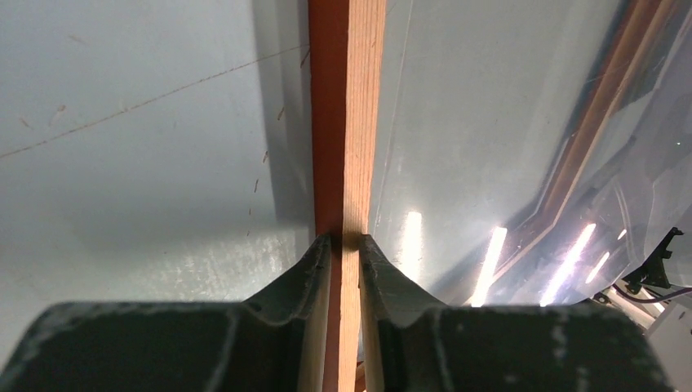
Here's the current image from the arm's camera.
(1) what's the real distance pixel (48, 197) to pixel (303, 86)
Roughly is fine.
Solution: 8 centimeters.
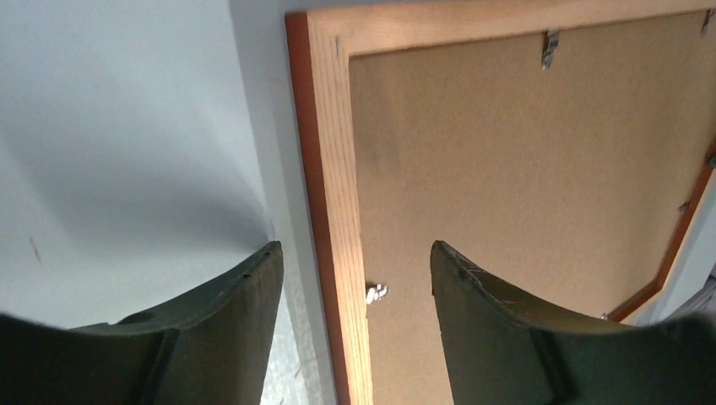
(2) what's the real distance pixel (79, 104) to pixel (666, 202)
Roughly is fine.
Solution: 47 centimeters.
